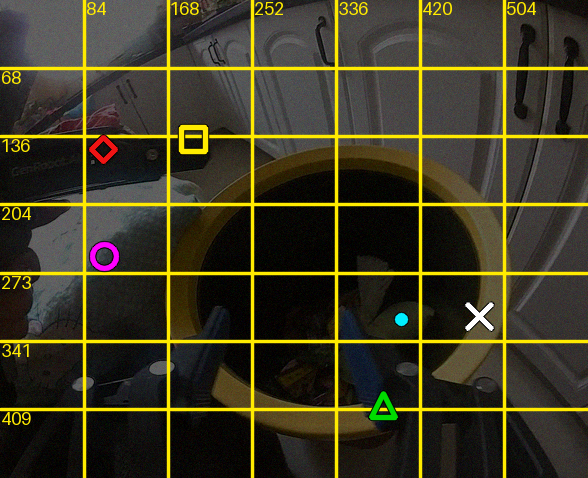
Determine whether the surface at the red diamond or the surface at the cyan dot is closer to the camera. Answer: The surface at the red diamond.
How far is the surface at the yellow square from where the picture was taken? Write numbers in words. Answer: Thirteen centimetres.
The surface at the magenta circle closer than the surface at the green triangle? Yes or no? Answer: No.
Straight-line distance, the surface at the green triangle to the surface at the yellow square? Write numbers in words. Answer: Fourteen centimetres.
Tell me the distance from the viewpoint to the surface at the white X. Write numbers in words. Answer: Fourteen centimetres.
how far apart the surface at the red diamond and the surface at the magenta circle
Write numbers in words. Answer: Fifteen centimetres.
